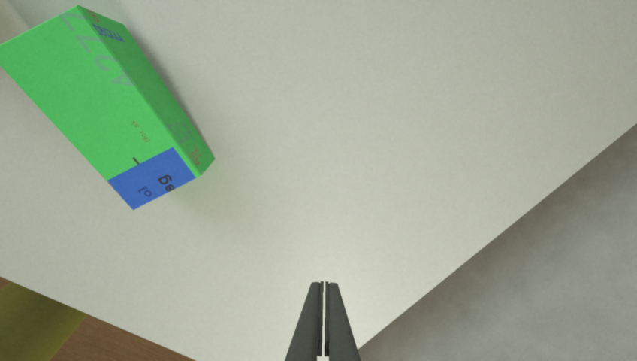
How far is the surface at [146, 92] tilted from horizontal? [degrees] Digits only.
89
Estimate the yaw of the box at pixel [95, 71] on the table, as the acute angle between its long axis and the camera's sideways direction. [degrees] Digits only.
65
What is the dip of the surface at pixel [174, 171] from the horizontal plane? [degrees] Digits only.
0
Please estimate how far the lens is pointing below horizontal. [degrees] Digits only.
67
